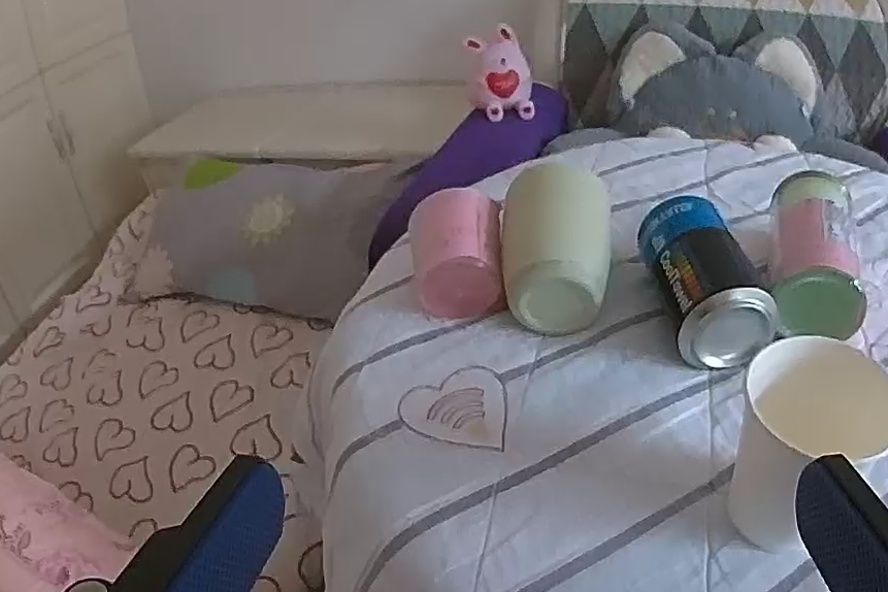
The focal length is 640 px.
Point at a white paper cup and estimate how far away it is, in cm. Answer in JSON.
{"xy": [811, 437], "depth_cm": 23.6}
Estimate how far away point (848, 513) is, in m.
0.090
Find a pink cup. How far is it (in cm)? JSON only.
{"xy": [453, 252], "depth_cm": 40.3}
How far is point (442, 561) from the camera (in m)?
0.282
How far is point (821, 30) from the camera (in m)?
1.074
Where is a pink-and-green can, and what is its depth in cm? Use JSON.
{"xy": [819, 257], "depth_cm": 36.5}
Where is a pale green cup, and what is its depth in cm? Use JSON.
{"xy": [556, 252], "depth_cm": 38.7}
